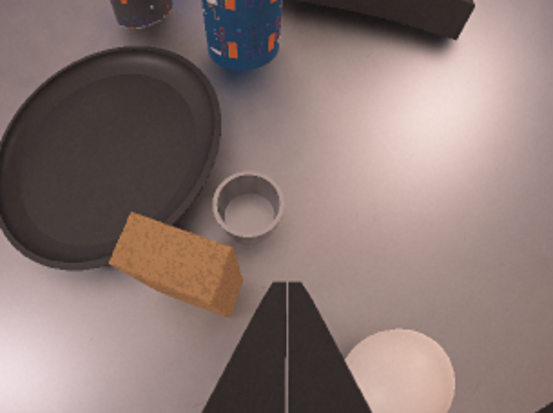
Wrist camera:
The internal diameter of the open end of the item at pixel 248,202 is 3.9 cm.
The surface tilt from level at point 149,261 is 0 degrees.
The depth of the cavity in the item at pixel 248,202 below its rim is 2.2 cm.
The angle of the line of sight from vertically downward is 23 degrees.
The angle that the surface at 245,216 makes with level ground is 0 degrees.
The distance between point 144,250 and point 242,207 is 10.1 cm.
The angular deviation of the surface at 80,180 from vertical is 90 degrees.
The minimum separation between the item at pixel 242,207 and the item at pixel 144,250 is 2.1 cm.
